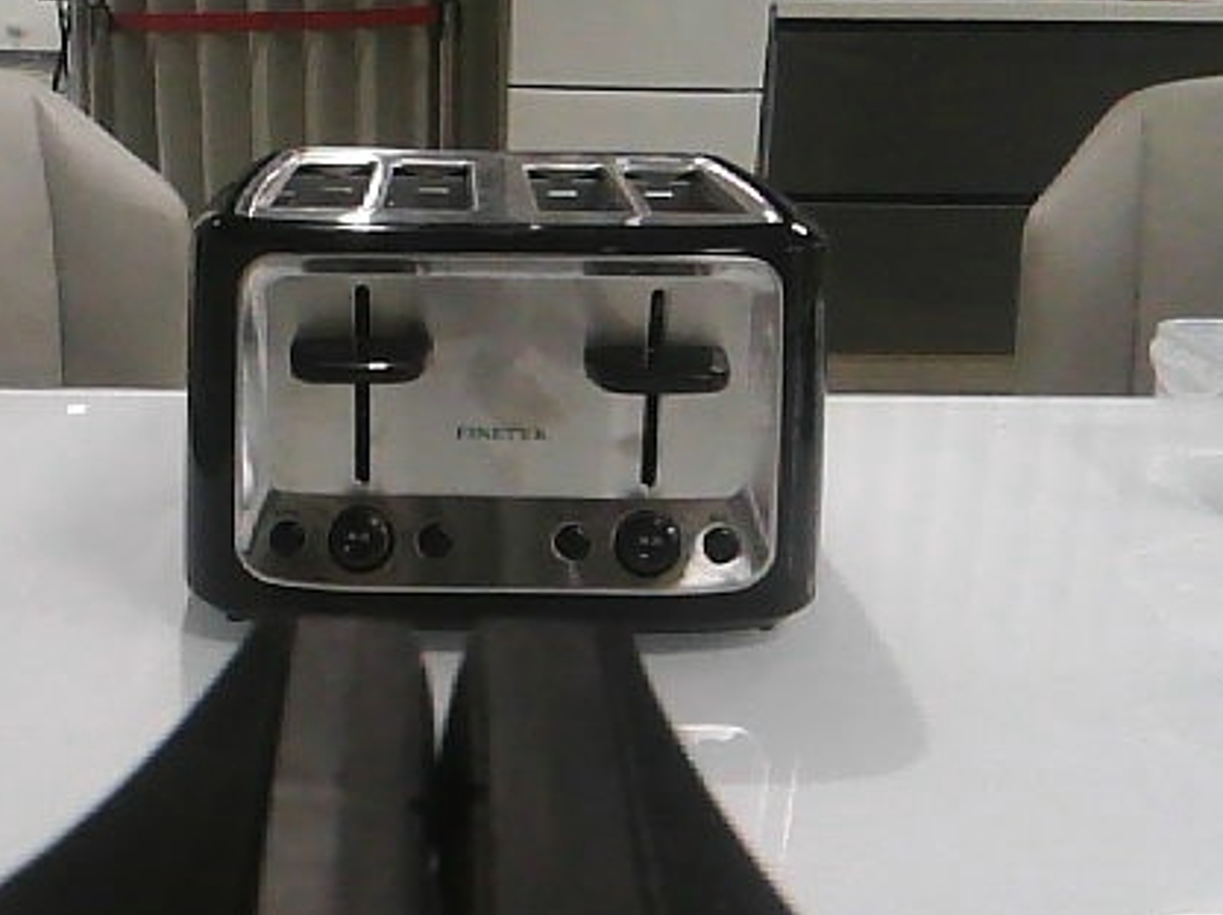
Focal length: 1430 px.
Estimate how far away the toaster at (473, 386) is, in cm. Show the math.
True size ≈ 25.1 cm
Endpoints: (188, 381), (822, 393)
Size in pixels = sqrt((822 - 188)^2 + (393 - 381)^2) = 634 px
Depth = focal length * true size / size in pixels = 1430 * 25.1 / 634 = 56.6 cm
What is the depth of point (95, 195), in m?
1.599
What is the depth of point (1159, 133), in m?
1.642
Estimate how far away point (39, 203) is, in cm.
159.4
